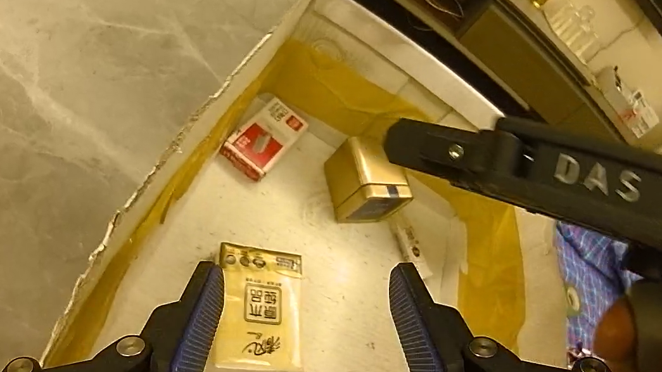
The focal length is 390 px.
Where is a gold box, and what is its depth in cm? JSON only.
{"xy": [365, 181], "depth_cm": 27.9}
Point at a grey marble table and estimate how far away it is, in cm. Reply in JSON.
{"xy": [23, 105], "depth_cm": 23.1}
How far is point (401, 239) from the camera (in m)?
0.316
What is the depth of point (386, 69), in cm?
27.7
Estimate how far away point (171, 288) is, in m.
0.222
